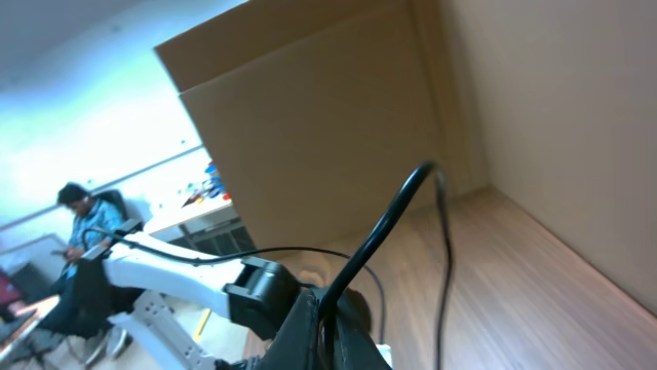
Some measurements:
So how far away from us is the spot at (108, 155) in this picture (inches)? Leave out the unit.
90.5
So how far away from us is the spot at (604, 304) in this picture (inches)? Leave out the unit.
23.2
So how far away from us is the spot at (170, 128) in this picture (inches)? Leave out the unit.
88.1
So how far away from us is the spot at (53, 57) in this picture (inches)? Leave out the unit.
81.9
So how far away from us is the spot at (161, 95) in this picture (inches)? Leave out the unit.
84.9
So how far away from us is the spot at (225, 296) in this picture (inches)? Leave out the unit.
15.3
